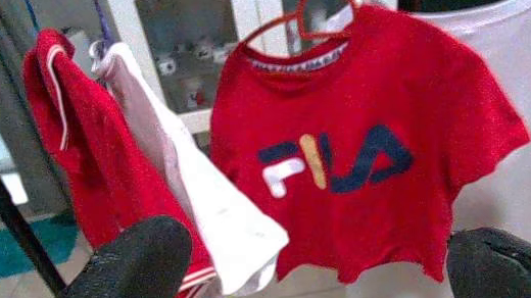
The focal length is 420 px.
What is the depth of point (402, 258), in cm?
63.6
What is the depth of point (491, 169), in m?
0.466
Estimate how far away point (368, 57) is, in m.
0.482
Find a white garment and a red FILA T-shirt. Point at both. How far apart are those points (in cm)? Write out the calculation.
White garment: at (207, 206), depth ~ 37.3 cm
Red FILA T-shirt: at (360, 155), depth ~ 54.9 cm
Difference across the image ~ 18.3 cm
Depth difference = 54.9 - 37.3 = 17.6 cm
Total distance = sqrt(difference across the image**2 + depth difference**2) = sqrt(18.3**2 + 17.6**2) = 25.4 cm
